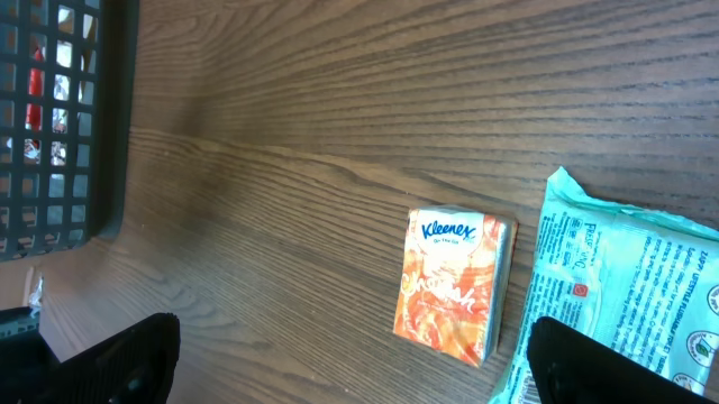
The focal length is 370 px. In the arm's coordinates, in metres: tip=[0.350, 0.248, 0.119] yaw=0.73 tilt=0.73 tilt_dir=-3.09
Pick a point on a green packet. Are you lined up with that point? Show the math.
Green packet: pixel (625, 282)
Spot straight below the gripper: (473, 273)
Offset right in the picture ≈ 0.060 m
Offset up in the picture ≈ 0.004 m
Picture right, in the arm's axes = (cos(yaw), sin(yaw)) = (cos(0.73), sin(0.73)) = (0.745, 0.667)
Picture up, in the arm's axes = (-sin(yaw), cos(yaw)) = (-0.667, 0.745)
Move = offset right · picture right + offset up · picture up = 0.060 · (0.745, 0.667) + 0.004 · (-0.667, 0.745) = (0.042, 0.043) m
Target = tip + move = (0.350, 0.248) + (0.042, 0.043) = (0.392, 0.291) m
Length of the move = √(0.042² + 0.043²) = 0.060 m
Lined up (within 0.02 m)? 0.060 ≥ 0.02, so no
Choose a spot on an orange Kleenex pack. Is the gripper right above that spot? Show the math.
Orange Kleenex pack: pixel (461, 239)
Spot straight below the gripper: (473, 273)
Offset right in the picture ≈ -0.007 m
Offset up in the picture ≈ 0.017 m
Picture right, in the arm's axes = (cos(yaw), sin(yaw)) = (cos(0.73), sin(0.73)) = (0.745, 0.667)
Picture up, in the arm's axes = (-sin(yaw), cos(yaw)) = (-0.667, 0.745)
Move = offset right · picture right + offset up · picture up = -0.007 · (0.745, 0.667) + 0.017 · (-0.667, 0.745) = (-0.017, 0.008) m
Target = tip + move = (0.350, 0.248) + (-0.017, 0.008) = (0.333, 0.256) m
Length of the move = √((-0.017)² + 0.008²) = 0.019 m
Lined up (within 0.02 m)? 0.019 < 0.02, so yes
